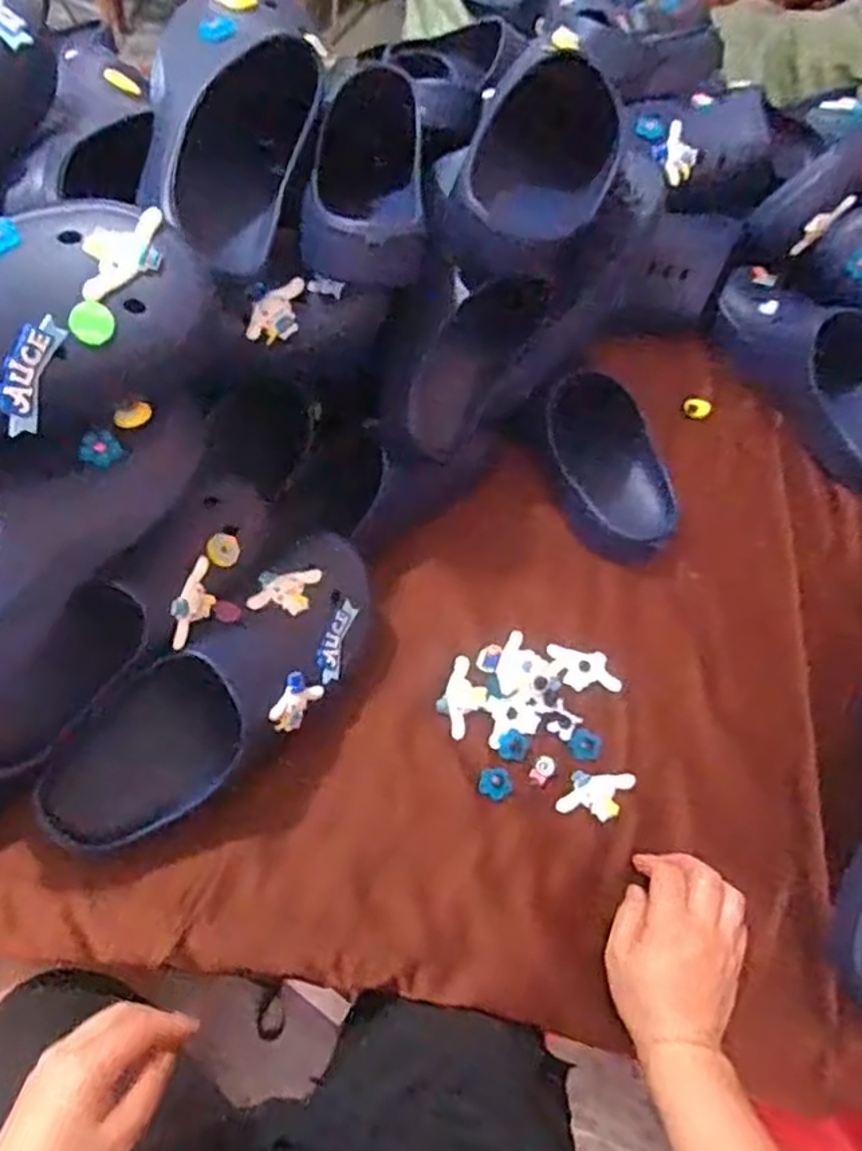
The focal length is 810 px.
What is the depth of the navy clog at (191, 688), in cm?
61.2
